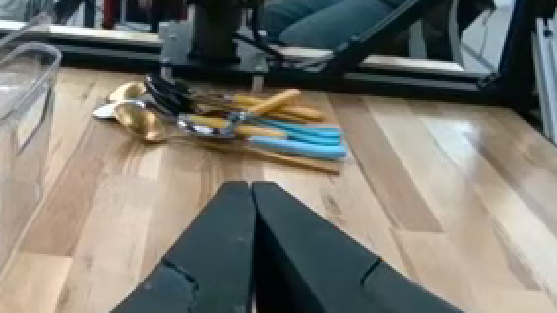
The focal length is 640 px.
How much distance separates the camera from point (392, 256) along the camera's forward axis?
0.467 m

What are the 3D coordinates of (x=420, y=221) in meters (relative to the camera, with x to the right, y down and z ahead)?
(0.108, 0.049, 0.521)

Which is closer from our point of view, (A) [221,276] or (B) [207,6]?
(A) [221,276]

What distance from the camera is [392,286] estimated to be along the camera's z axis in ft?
0.236

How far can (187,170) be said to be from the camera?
21.28 inches

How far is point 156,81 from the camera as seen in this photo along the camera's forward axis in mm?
675

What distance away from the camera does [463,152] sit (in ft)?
2.167

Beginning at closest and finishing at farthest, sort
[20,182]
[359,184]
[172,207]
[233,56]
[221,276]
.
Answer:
[221,276]
[20,182]
[172,207]
[359,184]
[233,56]

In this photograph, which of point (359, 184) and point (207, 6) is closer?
point (359, 184)

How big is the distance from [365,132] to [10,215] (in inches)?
15.12

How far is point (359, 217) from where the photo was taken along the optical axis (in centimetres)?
51.2

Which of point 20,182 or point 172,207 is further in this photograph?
point 172,207

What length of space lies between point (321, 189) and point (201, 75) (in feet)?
0.846

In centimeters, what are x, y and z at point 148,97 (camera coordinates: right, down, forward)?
(-13.8, -6.2, 65.9)

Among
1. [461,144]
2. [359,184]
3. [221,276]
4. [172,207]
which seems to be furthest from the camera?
[461,144]

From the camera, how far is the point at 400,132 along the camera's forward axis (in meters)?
0.687

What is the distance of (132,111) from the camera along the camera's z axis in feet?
1.977

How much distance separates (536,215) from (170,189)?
301mm

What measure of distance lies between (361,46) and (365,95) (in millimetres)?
59

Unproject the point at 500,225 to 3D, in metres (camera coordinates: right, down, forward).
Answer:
(0.172, 0.053, 0.535)

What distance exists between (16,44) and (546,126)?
0.630 meters

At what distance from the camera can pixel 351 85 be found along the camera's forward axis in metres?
0.776

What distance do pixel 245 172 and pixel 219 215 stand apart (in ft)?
1.514
